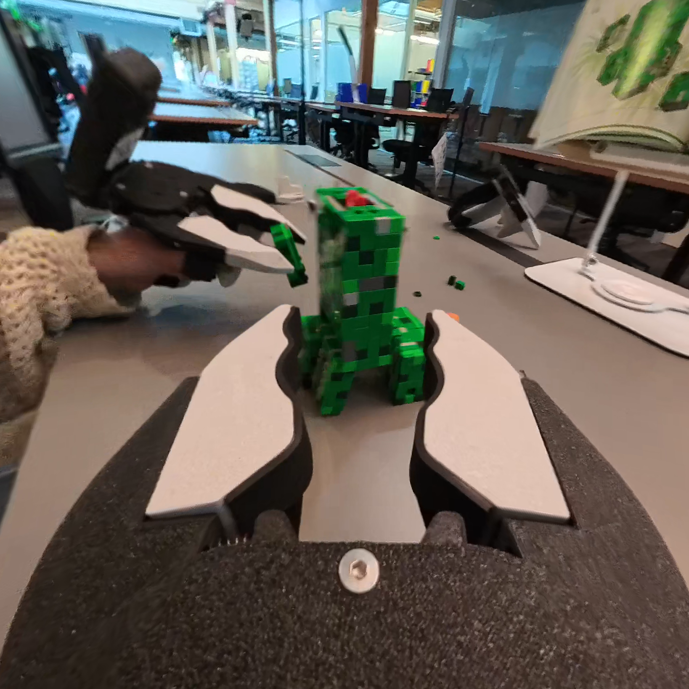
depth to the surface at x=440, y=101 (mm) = 3351
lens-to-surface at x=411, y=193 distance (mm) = 969
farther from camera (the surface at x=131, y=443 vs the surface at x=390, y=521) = surface at x=390, y=521
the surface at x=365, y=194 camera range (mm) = 203
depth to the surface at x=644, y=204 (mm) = 1371
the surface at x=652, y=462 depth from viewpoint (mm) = 229
